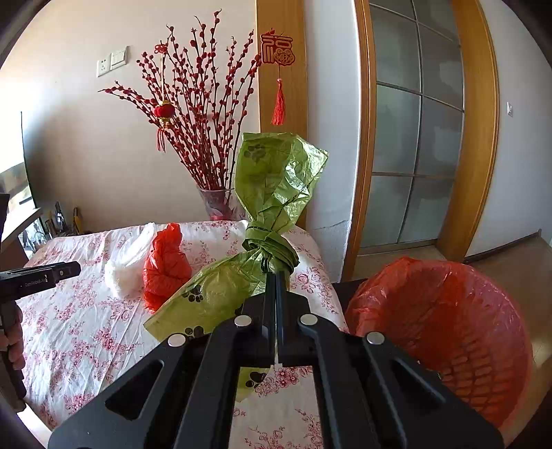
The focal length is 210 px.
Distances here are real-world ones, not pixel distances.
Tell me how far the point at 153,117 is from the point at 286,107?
0.422 meters

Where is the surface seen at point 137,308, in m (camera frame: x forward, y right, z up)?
(0.212, -0.174, -0.106)

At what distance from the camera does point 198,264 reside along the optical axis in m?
0.292

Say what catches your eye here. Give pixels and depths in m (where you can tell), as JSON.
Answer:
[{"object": "green bag", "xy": [273, 193], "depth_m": 0.140}, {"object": "basket", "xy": [459, 328]}]

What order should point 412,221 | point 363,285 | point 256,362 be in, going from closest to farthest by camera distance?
point 256,362 < point 363,285 < point 412,221

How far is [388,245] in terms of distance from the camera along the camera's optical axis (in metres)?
1.344

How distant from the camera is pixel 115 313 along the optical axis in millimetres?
198

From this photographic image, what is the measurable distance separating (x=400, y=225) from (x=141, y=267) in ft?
4.764

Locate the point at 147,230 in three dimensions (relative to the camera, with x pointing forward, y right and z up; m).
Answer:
(0.254, -0.174, -0.009)

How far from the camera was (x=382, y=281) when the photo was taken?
9.00 inches

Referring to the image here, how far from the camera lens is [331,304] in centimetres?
22.3

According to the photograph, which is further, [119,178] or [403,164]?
[403,164]

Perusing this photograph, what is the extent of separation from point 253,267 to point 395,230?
1425 mm

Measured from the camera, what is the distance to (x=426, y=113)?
35.01 inches

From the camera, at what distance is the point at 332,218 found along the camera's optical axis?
86.4 centimetres

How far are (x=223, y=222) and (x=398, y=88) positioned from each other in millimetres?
1153

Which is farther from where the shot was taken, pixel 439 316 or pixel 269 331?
pixel 439 316

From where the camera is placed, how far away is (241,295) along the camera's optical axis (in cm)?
13.1
